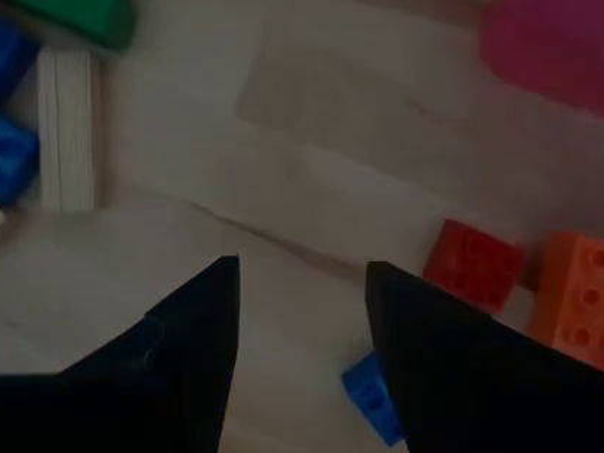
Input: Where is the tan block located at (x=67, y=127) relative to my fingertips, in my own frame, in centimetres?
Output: 10.0 left, 1.0 up, 11.3 forward
